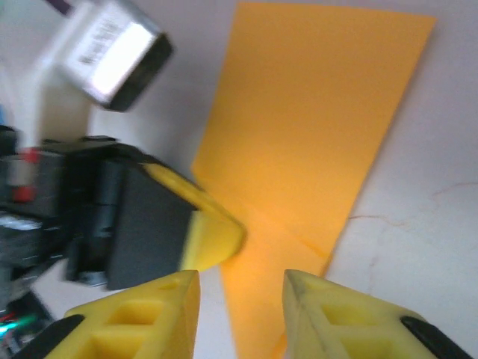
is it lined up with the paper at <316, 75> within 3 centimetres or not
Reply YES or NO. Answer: NO
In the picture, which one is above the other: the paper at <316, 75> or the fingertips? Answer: The paper at <316, 75> appears above the fingertips in the picture.
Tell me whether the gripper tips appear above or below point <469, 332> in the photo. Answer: The gripper tips appear above point <469, 332> in the photo.
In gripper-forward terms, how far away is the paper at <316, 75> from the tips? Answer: Close to 7.7 centimetres.
